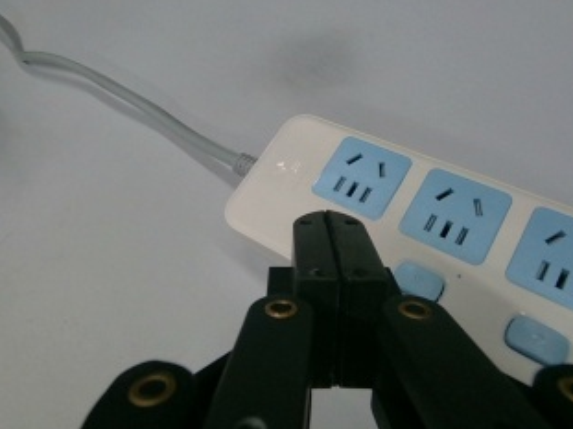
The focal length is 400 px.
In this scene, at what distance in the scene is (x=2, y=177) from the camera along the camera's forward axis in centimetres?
27.7

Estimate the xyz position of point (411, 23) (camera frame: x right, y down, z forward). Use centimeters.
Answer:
(7.8, -12.0, 25.0)

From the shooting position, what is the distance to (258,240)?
0.577ft

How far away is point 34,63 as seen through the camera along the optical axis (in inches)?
13.05

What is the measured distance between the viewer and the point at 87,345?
0.204 m

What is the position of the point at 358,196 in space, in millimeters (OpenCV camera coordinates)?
(31, -8, 173)

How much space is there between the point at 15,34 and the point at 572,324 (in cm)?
45.7

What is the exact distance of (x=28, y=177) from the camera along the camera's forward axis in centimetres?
27.1

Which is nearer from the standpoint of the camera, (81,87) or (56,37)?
(81,87)

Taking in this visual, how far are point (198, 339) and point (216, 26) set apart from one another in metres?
0.226

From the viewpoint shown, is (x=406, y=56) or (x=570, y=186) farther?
(x=406, y=56)

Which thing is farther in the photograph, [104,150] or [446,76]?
[104,150]

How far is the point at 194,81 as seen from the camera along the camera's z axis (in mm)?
274

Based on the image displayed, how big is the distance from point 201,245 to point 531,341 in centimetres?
15.2

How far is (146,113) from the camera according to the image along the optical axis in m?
0.262

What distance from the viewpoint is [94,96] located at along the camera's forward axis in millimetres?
292

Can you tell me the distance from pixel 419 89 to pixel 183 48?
0.174 metres

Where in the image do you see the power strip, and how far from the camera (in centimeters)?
(463, 221), 15.7 centimeters
